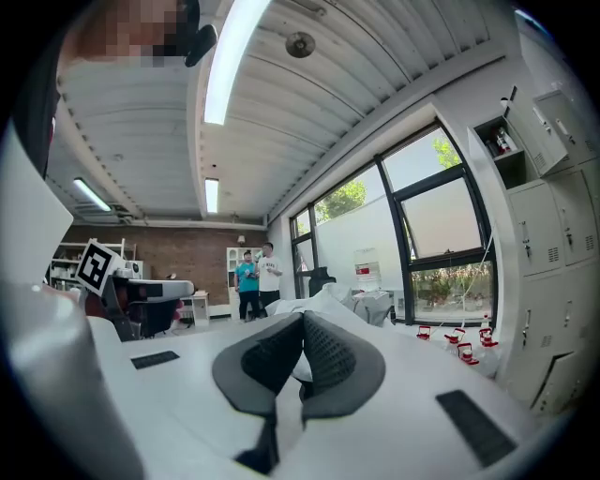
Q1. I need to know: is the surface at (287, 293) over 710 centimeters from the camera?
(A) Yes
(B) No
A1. (B) No

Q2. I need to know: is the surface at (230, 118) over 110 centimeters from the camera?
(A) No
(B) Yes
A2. (B) Yes

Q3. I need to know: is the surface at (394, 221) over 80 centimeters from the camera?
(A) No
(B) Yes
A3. (B) Yes

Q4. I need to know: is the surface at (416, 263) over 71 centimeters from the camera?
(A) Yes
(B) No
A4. (A) Yes

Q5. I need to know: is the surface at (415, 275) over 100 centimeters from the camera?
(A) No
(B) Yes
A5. (B) Yes

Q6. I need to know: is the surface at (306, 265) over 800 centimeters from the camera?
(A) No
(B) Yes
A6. (A) No

